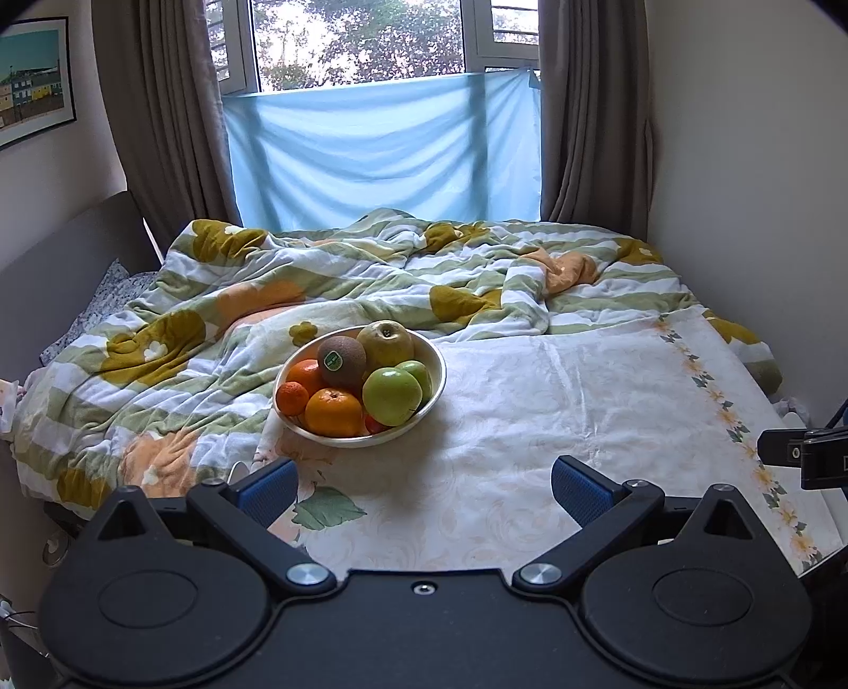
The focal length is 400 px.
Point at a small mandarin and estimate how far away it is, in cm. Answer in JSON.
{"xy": [291, 398], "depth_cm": 38.7}
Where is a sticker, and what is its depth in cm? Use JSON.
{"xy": [332, 360], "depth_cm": 39.9}
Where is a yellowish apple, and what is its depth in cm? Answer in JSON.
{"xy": [386, 342], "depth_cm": 43.9}
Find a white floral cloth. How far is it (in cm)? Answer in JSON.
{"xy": [583, 414], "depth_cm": 41.4}
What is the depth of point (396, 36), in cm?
113.3
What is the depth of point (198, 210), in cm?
129.8
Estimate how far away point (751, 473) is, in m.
0.315
